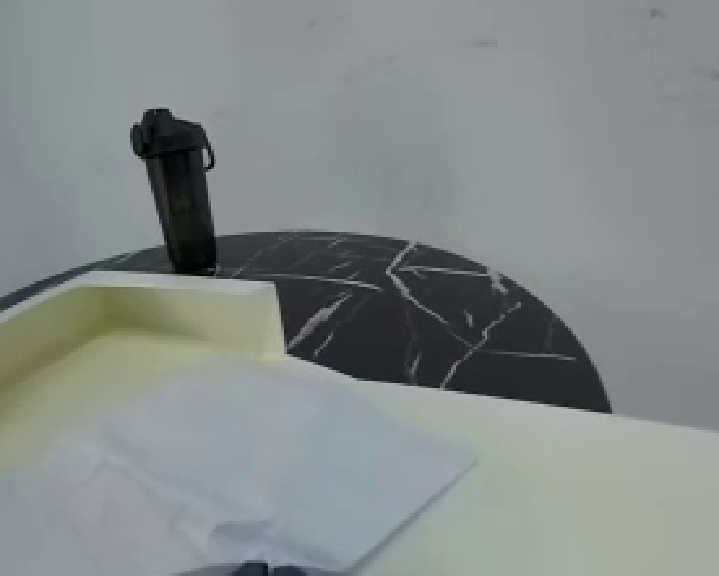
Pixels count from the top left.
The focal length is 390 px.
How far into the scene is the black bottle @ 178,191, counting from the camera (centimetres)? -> I'd estimate 48.6 cm.
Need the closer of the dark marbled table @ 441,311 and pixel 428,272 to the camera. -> The dark marbled table @ 441,311 sits closer.
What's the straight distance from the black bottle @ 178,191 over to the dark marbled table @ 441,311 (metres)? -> Estimated: 0.363 m.
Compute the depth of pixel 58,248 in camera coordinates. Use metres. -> 1.014 m from the camera.
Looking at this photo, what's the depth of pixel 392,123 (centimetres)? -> 70.6 cm or so.
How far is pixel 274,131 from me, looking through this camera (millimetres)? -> 762 mm, roughly.
